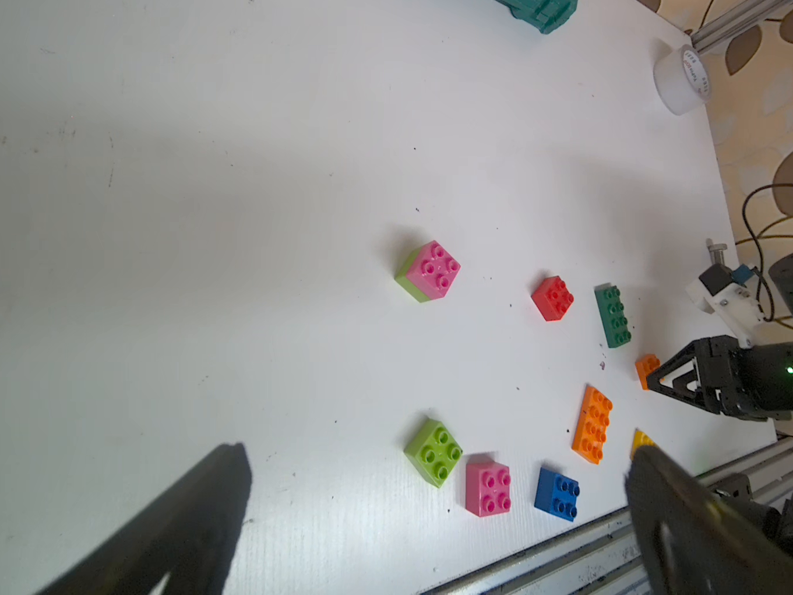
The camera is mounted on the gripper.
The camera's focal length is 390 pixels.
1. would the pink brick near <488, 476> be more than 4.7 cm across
no
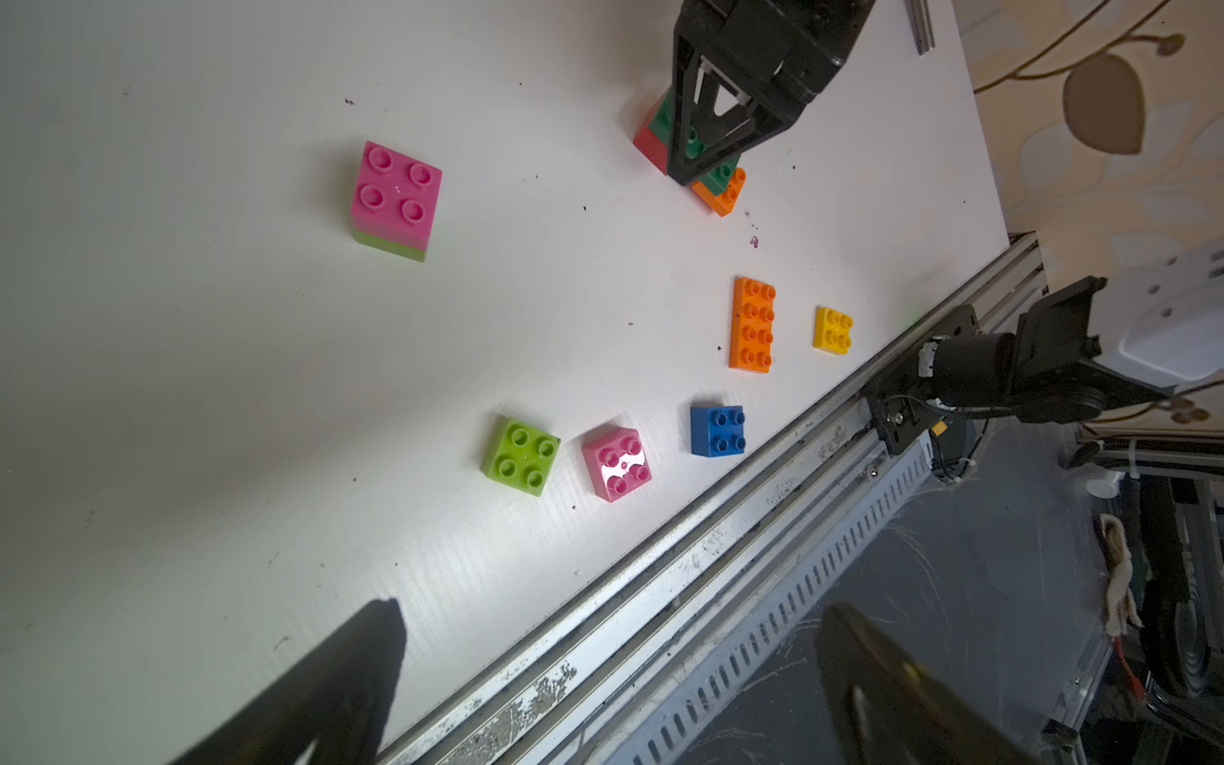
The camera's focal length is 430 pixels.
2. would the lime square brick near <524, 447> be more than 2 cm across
yes
